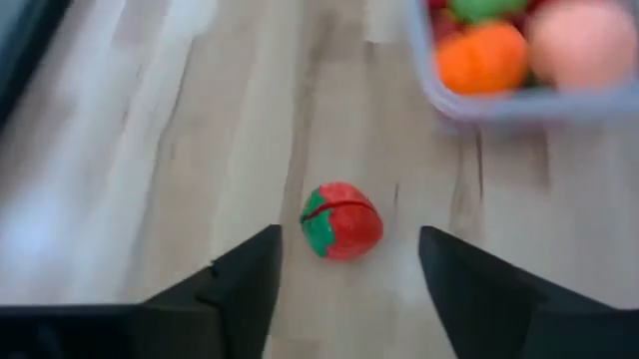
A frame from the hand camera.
Operator: Do you know how wide the glossy red strawberry is? Reply in plain English.
Robot: About 0.04 meters.
